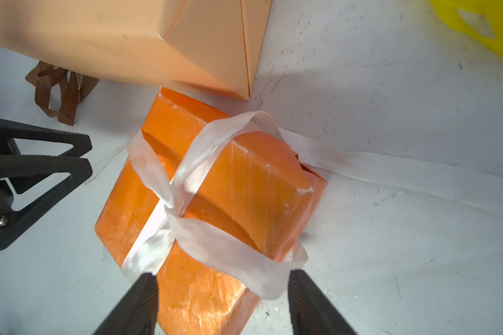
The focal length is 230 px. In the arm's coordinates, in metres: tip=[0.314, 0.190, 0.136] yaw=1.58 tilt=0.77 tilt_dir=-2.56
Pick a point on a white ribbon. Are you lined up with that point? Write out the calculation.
White ribbon: pixel (483, 191)
Where the gripper would land, going straight down: (252, 262)
Gap right in the picture ≈ 0.123 m
Gap up in the picture ≈ 0.036 m
Picture right, in the arm's axes = (cos(yaw), sin(yaw)) = (cos(1.58), sin(1.58)) = (-0.009, 1.000)
Picture up, in the arm's axes = (-sin(yaw), cos(yaw)) = (-1.000, -0.009)
Move = gap right × picture right + gap up × picture up = 0.123 × (-0.009, 1.000) + 0.036 × (-1.000, -0.009) = (-0.037, 0.123) m
Goal = tip + move = (0.314, 0.190) + (-0.037, 0.123) = (0.277, 0.313) m
Length of the move = √((-0.037)² + 0.123²) = 0.128 m
Lined up (within 0.02 m)? 0.128 ≥ 0.02, so no
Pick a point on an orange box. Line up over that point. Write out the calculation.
Orange box: pixel (260, 191)
Where the gripper would land, going straight down: (252, 262)
Gap right in the picture ≈ 0.004 m
Gap up in the picture ≈ 0.035 m
Picture right, in the arm's axes = (cos(yaw), sin(yaw)) = (cos(1.58), sin(1.58)) = (-0.009, 1.000)
Picture up, in the arm's axes = (-sin(yaw), cos(yaw)) = (-1.000, -0.009)
Move = gap right × picture right + gap up × picture up = 0.004 × (-0.009, 1.000) + 0.035 × (-1.000, -0.009) = (-0.035, 0.004) m
Goal = tip + move = (0.314, 0.190) + (-0.035, 0.004) = (0.279, 0.194) m
Length of the move = √((-0.035)² + 0.004²) = 0.035 m
Lined up before moving (within 0.02 m)? 0.035 ≥ 0.02, so no
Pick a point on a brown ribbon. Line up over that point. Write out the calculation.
Brown ribbon: pixel (46, 75)
Where the gripper would land, going straight down: (252, 262)
Gap right in the picture ≈ -0.369 m
Gap up in the picture ≈ 0.207 m
Picture right, in the arm's axes = (cos(yaw), sin(yaw)) = (cos(1.58), sin(1.58)) = (-0.009, 1.000)
Picture up, in the arm's axes = (-sin(yaw), cos(yaw)) = (-1.000, -0.009)
Move = gap right × picture right + gap up × picture up = -0.369 × (-0.009, 1.000) + 0.207 × (-1.000, -0.009) = (-0.204, -0.371) m
Goal = tip + move = (0.314, 0.190) + (-0.204, -0.371) = (0.110, -0.181) m
Length of the move = √((-0.204)² + (-0.371)²) = 0.423 m
Lined up before moving (within 0.02 m)? 0.423 ≥ 0.02, so no
